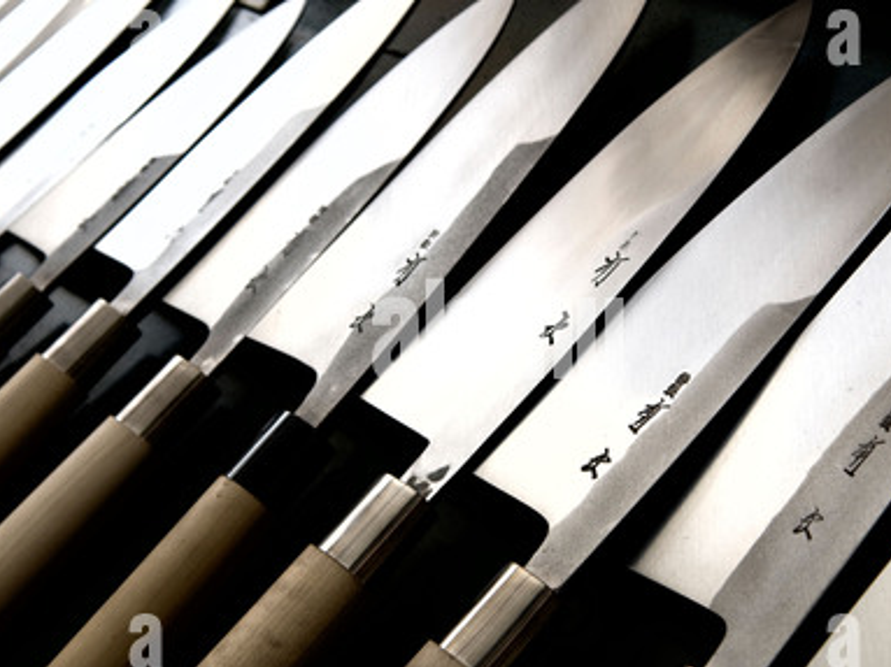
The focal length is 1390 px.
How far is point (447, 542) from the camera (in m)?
0.370
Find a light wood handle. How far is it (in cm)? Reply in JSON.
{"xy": [154, 591], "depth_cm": 33.8}
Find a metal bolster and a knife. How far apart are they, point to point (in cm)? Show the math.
Metal bolster: pixel (501, 624), depth ≈ 32.3 cm
Knife: pixel (689, 356), depth ≈ 35.5 cm
Gap across the image ≈ 7.9 cm
Depth gap = 35.5 − 32.3 = 3.2 cm
Total distance = √(gap across the image² + depth gap²) = √(7.9² + 3.2²) = 8.5 cm
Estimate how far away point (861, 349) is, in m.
0.342
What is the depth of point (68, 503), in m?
0.359
